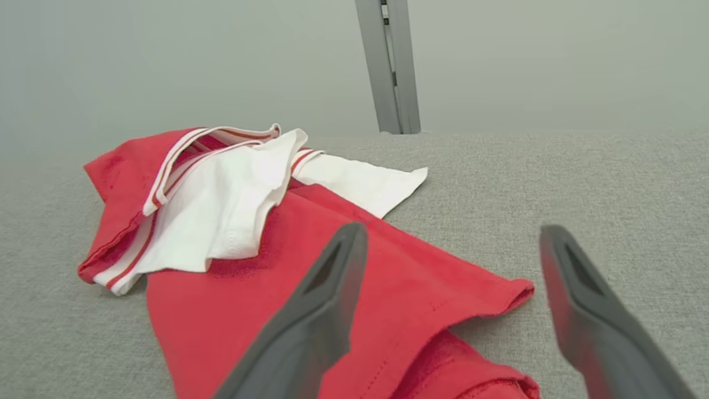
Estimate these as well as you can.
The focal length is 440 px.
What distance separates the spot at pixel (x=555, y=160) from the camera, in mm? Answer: 350 millimetres
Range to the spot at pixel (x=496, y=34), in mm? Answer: 643 millimetres
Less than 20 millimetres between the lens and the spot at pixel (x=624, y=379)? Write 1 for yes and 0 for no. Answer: 0
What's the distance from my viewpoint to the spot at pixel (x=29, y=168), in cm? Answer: 54 centimetres
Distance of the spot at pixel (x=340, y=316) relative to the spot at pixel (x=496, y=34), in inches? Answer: 26 inches
